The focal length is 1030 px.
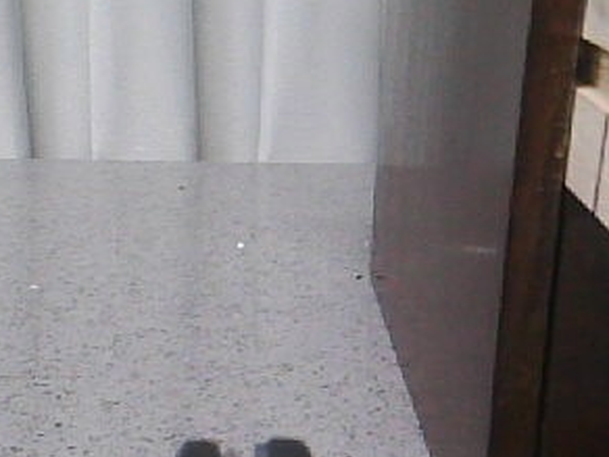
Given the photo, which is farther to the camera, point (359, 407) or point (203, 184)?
point (203, 184)

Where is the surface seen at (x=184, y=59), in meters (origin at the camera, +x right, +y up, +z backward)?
(-0.085, 0.120, -0.723)

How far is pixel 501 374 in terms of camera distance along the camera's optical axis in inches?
10.69

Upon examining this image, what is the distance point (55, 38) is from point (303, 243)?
0.862ft

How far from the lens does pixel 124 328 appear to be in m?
0.454

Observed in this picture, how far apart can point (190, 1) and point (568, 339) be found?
503 millimetres

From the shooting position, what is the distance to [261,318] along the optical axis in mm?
472

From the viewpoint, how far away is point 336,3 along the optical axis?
2.350 ft

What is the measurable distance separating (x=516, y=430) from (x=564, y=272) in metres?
0.045

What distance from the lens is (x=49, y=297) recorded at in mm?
485

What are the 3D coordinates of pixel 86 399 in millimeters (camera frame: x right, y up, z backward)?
(-83, -65, -388)

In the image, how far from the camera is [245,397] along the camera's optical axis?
39.6cm

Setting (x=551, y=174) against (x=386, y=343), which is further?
(x=386, y=343)

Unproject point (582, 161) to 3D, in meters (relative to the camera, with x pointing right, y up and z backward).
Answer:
(0.065, 0.016, -0.246)

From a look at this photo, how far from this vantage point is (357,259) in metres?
0.556

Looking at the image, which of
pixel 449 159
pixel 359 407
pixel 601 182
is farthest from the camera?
pixel 359 407

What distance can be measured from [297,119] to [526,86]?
50.1 cm

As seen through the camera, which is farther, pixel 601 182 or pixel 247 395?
pixel 247 395

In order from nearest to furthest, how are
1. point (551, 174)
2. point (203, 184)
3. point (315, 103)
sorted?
point (551, 174) → point (203, 184) → point (315, 103)

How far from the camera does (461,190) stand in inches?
12.41

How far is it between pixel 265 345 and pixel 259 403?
0.181 feet

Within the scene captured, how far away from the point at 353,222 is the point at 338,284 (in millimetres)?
107

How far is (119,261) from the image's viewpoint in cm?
53.7
